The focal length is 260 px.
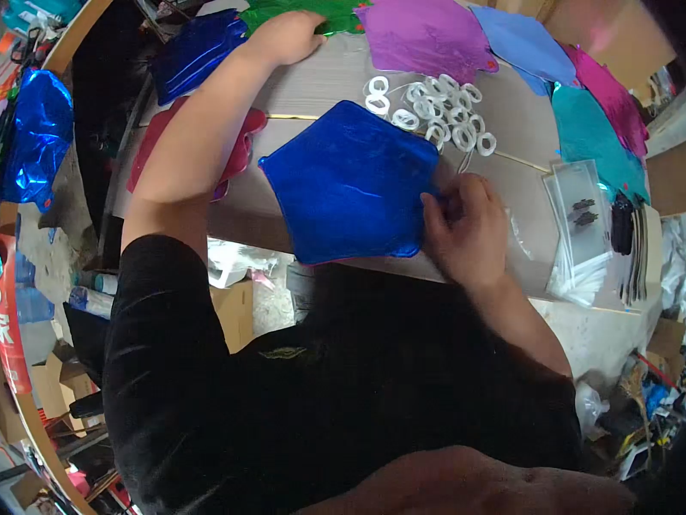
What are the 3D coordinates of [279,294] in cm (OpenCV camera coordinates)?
(-29.0, 17.3, 117.7)

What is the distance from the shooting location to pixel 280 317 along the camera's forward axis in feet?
3.85

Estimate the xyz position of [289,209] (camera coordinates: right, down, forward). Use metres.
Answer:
(-0.073, -0.065, 0.352)

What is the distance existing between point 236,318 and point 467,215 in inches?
36.72

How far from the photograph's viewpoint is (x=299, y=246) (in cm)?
35.2

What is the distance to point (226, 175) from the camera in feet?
1.17

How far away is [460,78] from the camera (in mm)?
330

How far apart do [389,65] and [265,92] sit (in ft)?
0.68

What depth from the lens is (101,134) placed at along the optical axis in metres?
0.80

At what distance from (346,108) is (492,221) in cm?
26.0

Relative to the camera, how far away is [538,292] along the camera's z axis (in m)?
0.32

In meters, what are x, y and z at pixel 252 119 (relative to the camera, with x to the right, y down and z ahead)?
(-0.135, -0.212, 0.348)

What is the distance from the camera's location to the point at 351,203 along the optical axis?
0.34m

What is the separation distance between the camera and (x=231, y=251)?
0.69 meters

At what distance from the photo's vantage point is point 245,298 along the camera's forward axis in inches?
41.21
